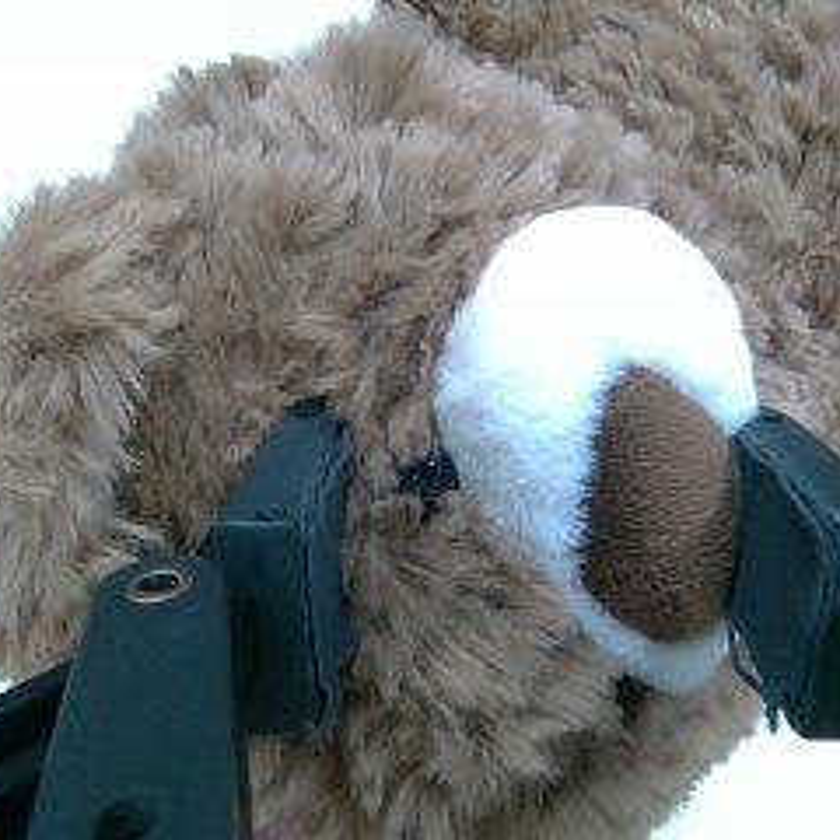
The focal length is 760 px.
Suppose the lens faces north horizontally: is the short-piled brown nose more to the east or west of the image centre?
East
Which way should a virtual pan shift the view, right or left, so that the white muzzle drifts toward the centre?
Right
